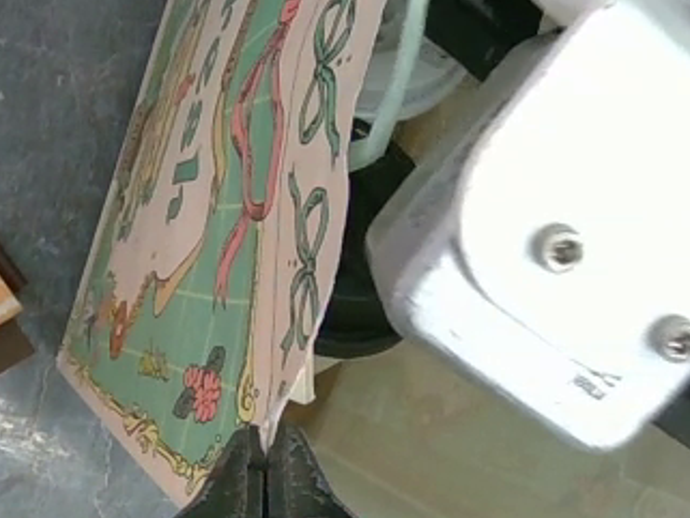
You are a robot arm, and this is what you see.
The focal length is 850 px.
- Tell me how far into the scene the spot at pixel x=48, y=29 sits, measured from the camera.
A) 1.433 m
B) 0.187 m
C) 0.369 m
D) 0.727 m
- C)
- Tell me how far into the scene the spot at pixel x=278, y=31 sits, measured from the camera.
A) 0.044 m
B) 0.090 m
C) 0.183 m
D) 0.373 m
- C)
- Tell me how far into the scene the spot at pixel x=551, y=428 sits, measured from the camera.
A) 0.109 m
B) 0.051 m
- A)
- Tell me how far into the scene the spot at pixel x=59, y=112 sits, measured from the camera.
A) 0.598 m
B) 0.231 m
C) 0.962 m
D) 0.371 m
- D)
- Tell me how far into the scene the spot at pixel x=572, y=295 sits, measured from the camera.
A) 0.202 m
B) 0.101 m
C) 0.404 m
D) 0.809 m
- B)
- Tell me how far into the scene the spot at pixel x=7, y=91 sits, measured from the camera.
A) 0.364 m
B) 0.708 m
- A)
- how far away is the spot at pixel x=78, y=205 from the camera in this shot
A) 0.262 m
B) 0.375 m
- B)
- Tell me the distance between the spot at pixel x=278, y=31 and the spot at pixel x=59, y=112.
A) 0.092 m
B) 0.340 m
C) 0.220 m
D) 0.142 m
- C)
